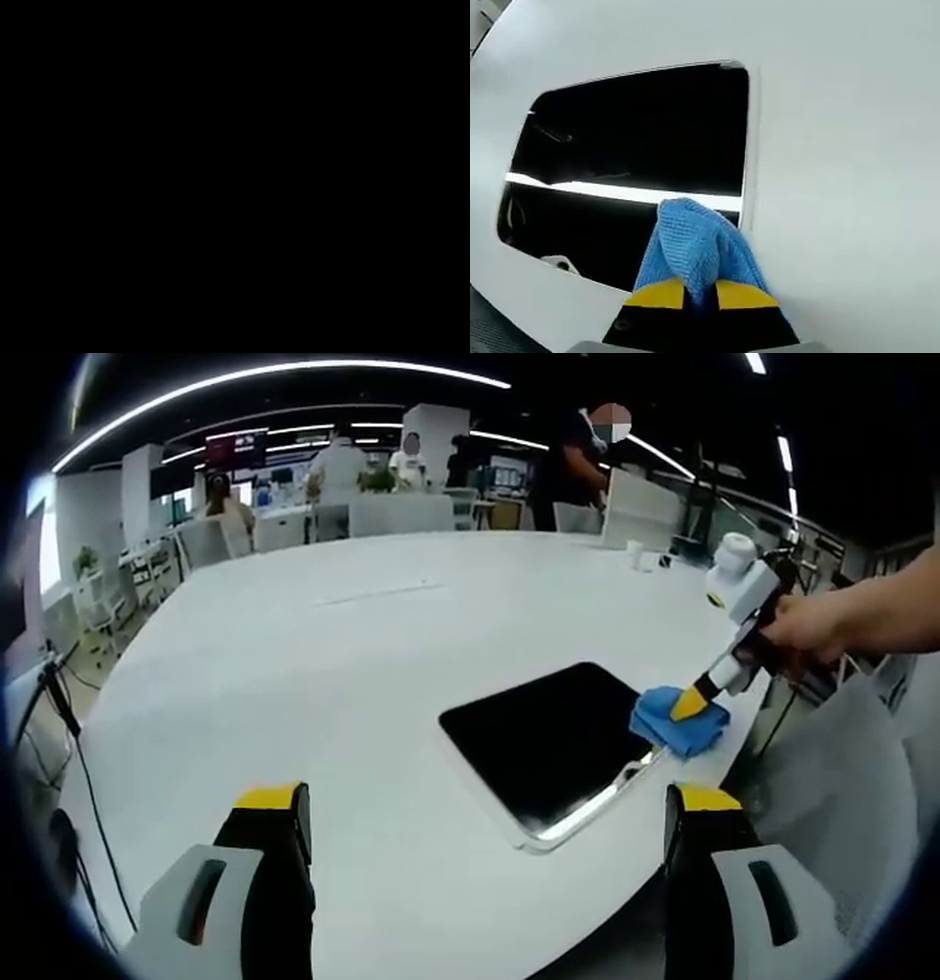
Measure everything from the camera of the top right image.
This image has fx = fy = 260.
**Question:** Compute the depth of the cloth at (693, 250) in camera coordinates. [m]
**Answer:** 0.093 meters

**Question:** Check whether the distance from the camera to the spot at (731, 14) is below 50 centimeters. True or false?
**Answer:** true

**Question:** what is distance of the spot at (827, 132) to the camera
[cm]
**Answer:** 13.7 centimeters

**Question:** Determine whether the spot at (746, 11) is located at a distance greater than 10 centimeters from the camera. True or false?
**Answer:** true

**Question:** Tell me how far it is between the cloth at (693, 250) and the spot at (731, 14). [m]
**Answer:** 0.187 meters

